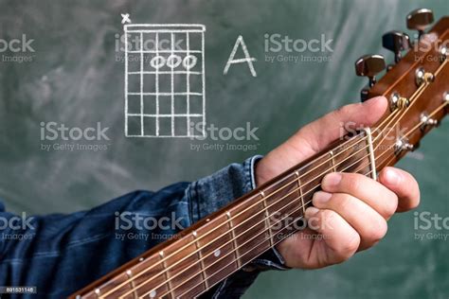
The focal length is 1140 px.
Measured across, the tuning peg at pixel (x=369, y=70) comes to 20mm.
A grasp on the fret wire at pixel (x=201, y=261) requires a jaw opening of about 2mm.
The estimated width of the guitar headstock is 74mm.
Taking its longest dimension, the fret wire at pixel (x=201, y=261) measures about 43mm.
